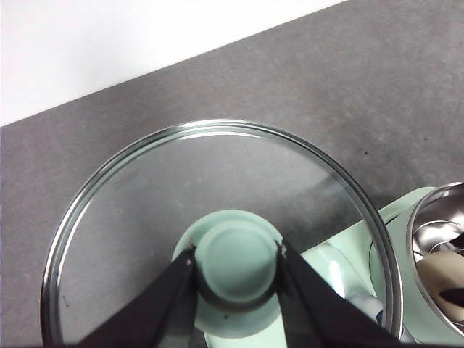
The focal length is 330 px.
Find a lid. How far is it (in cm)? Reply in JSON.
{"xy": [268, 186], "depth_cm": 47.4}
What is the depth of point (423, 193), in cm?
45.0
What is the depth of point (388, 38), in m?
0.613
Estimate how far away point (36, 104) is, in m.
0.484
